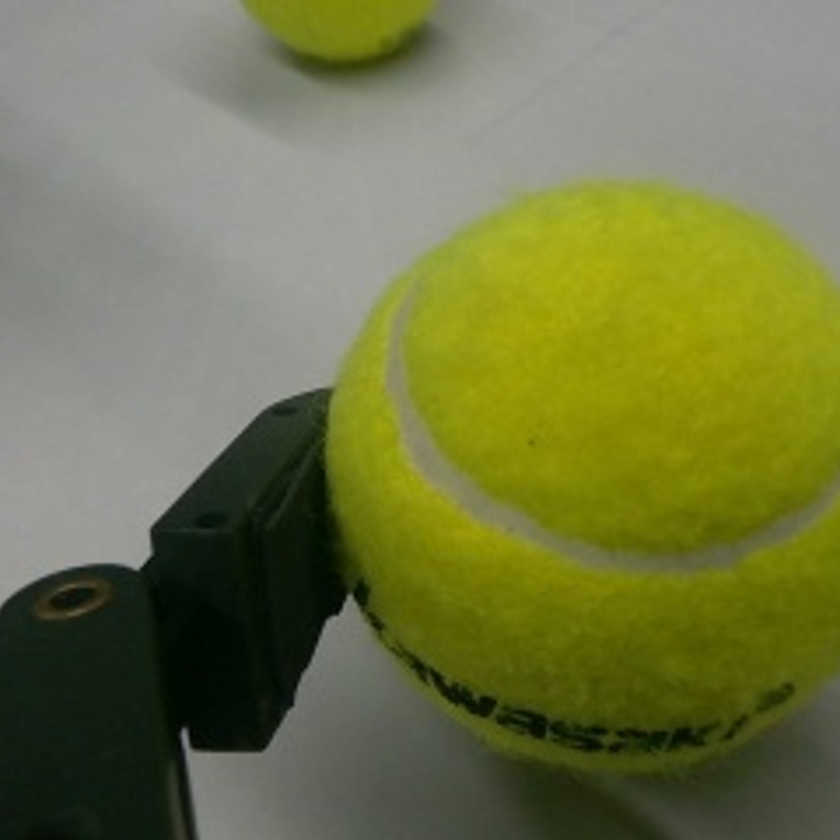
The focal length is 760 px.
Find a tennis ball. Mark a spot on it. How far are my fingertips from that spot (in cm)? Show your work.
Where the fingertips would meet: at (598, 464), depth ~ 11.2 cm
Tennis ball: at (617, 463), depth ~ 5.4 cm
Forward = object depth - fingertip depth = 5.4 - 11.2 = -5.8 cm
Right of the fingertips ~ -0.3 cm
Down from the fingertips ~ -0.3 cm
Total distance = sqrt(forward**2 + right**2 + down**2) = sqrt((-5.8)**2 + (-0.3)**2 + (-0.3)**2) = 5.8 cm
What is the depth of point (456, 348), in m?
0.06
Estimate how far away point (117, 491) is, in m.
0.14
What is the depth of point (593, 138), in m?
0.20
